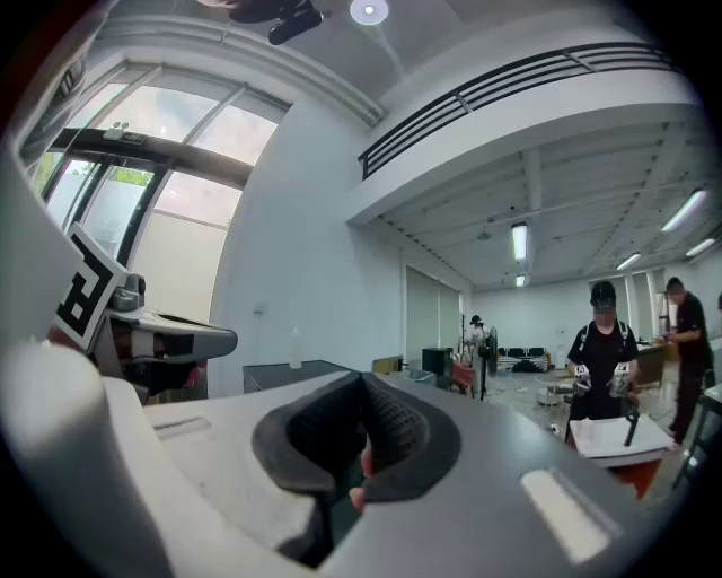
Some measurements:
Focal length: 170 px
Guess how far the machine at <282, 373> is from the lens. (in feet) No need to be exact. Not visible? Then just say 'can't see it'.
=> 3 ft
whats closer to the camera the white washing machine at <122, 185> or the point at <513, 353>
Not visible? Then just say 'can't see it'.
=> can't see it
